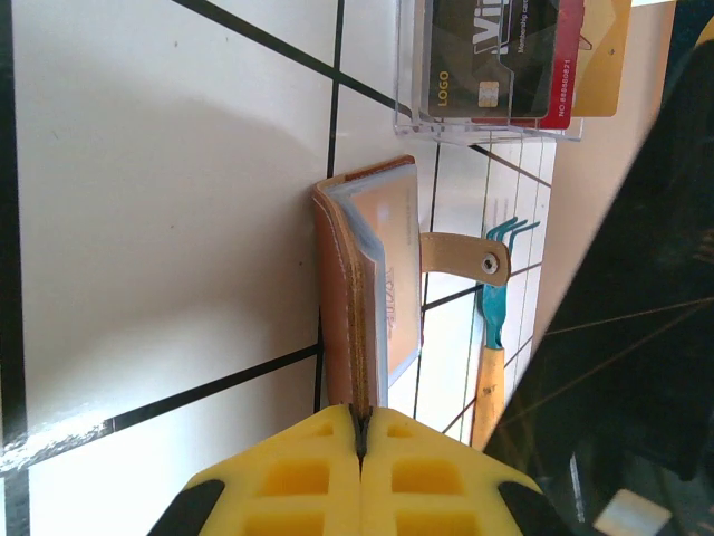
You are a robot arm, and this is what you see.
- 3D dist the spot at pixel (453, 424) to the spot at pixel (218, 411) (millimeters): 246
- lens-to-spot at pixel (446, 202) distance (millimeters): 263
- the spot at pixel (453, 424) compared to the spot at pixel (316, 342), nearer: spot at pixel (316, 342)
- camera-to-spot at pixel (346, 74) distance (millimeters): 161
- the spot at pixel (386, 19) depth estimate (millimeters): 180
